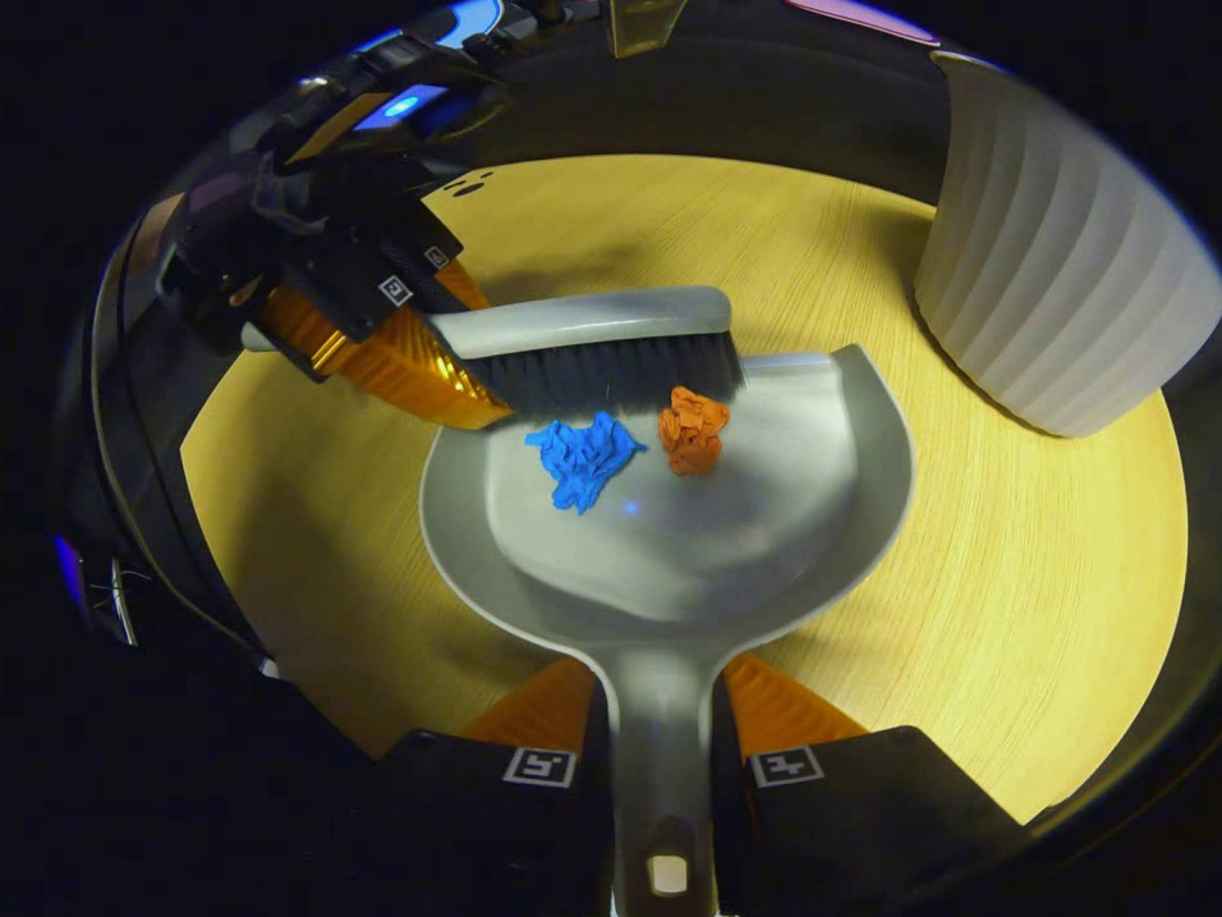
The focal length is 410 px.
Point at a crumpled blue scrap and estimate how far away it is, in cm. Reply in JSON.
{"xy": [586, 458], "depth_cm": 17.4}
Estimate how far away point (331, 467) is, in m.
0.228
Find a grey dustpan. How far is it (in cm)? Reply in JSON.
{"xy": [720, 537], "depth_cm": 15.9}
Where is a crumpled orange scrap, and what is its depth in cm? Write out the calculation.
Position in the image: (693, 427)
Edges: (659, 424), (722, 445)
Apparent size = sqrt((722 - 659)^2 + (445 - 424)^2) = 66 px
True size ≈ 2.8 cm
Depth = focal length * true size / apparent size = 410 * 2.8 / 66 = 17.4 cm
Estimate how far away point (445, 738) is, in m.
0.064
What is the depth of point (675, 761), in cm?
7.7
